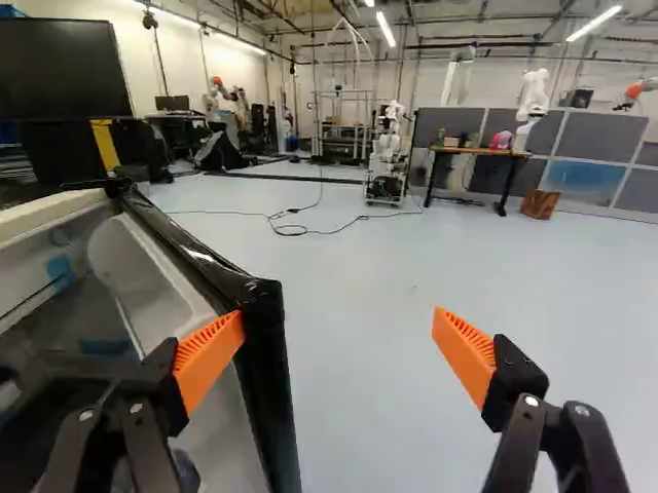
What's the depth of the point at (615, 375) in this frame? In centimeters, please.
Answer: Its depth is about 105.5 cm.
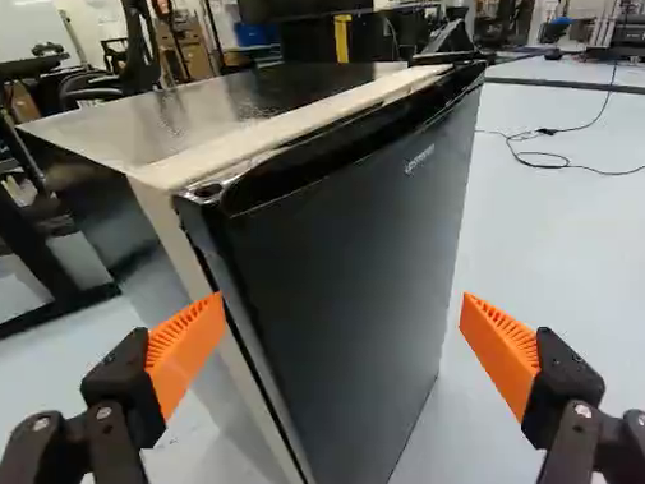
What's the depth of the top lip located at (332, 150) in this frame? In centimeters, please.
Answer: Its depth is about 22.4 cm.
